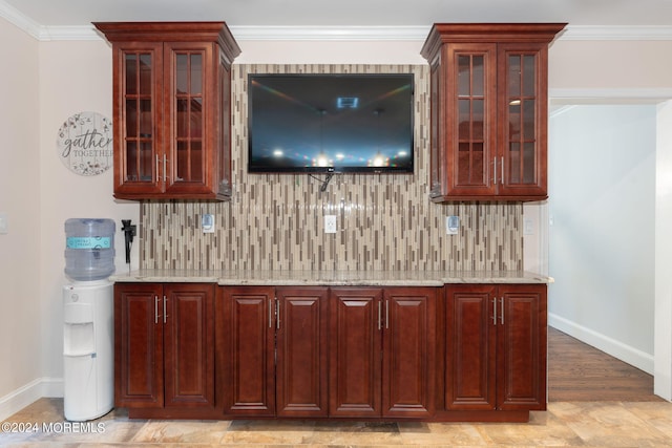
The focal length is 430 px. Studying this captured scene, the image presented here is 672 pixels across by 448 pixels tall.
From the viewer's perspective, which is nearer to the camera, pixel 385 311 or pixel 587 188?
pixel 385 311

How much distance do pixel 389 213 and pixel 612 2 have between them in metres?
1.95

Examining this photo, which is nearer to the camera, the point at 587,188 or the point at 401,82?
the point at 401,82

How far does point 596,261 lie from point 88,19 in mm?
4954

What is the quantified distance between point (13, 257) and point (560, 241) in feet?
17.4

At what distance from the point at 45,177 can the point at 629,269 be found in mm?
4954

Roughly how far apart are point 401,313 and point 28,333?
264cm

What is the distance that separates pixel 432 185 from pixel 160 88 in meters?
1.93

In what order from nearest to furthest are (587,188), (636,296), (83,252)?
(83,252)
(636,296)
(587,188)

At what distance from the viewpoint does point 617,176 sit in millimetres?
4090

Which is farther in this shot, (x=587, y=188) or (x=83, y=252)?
(x=587, y=188)

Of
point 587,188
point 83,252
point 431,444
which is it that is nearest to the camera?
point 431,444

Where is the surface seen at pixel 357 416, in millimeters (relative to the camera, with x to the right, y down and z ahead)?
(131, 1166, 2605)

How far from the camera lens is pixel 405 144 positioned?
9.88ft

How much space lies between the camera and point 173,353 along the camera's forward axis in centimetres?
266

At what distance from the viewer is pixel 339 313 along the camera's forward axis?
2617 mm

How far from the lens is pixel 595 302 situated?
435 cm

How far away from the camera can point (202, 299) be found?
8.73 feet

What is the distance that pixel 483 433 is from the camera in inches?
102

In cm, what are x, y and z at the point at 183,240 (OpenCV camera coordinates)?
(-111, 12, 313)

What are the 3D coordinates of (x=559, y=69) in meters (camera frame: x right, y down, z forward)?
(1.63, -1.13, 3.13)

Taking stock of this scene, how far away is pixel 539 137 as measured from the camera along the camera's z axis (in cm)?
275

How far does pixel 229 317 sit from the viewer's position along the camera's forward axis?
2.64m
